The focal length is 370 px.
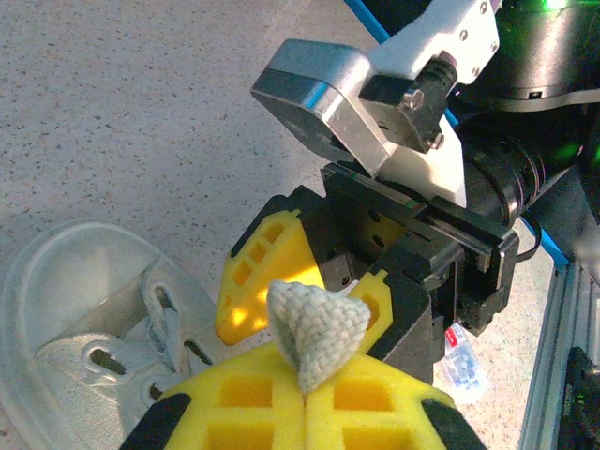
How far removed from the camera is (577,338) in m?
0.516

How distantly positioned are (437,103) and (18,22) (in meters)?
0.316

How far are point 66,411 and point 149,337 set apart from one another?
0.133ft

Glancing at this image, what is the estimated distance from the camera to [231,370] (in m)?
0.073

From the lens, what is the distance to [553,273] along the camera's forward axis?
589 millimetres

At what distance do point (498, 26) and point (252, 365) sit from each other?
0.498 feet

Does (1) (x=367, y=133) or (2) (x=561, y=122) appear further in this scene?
(2) (x=561, y=122)

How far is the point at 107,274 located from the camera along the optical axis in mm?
173

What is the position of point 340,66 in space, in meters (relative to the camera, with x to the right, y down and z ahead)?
(0.011, -0.044, 0.102)

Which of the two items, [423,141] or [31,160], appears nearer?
[423,141]

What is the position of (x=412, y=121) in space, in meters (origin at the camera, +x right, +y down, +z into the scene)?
(0.032, -0.029, 0.102)

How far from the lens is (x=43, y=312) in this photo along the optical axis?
0.512 ft

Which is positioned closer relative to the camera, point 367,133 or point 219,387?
point 219,387

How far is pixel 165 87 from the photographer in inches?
12.38

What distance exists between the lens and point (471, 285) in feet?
0.457

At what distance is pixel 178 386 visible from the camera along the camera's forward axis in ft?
0.222

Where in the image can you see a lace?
[316,328]

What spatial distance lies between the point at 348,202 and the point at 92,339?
0.127 meters
